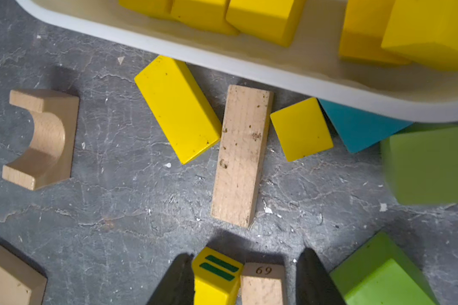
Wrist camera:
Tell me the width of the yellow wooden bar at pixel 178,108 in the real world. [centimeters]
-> 3.3 centimeters
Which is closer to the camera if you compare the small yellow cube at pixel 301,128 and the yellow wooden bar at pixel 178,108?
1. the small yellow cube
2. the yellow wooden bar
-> 1
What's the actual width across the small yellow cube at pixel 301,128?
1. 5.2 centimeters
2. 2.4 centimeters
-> 2
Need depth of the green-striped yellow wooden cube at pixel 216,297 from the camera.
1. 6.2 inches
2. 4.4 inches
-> 1
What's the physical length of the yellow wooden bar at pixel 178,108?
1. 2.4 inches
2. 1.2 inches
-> 1
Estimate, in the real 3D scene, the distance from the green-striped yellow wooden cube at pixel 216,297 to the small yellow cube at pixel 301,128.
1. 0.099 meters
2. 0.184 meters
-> 1
